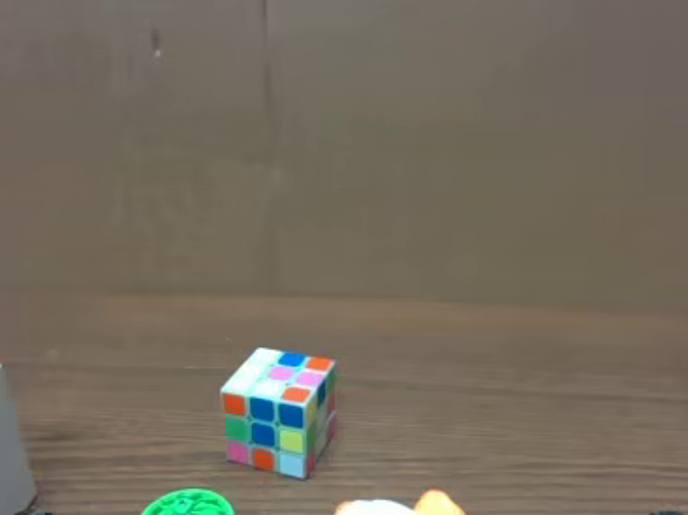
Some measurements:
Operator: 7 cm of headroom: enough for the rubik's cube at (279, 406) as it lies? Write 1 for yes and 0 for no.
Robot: 1
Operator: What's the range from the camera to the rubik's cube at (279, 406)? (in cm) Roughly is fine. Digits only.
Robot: 37
